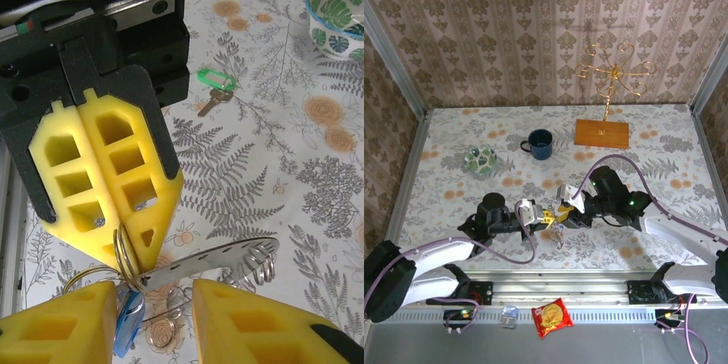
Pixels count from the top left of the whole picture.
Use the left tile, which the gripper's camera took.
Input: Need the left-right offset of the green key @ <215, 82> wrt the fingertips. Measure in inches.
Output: right: 3.1 in
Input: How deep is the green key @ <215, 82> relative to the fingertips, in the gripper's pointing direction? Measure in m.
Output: 0.299 m
